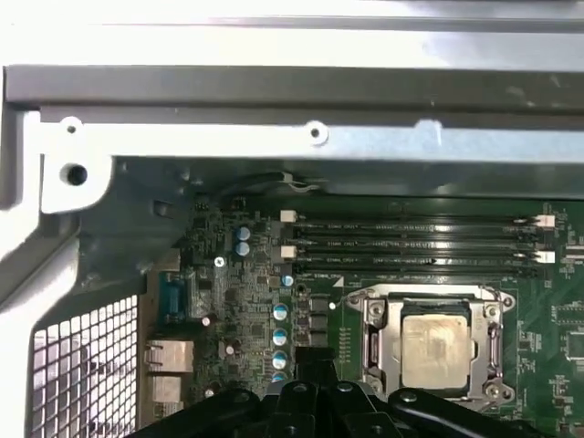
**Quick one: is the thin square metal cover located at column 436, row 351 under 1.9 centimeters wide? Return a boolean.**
false

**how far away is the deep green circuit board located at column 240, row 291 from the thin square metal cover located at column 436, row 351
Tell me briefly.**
Just about 12.1 centimeters.

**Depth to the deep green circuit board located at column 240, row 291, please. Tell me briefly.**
About 22.1 centimeters.

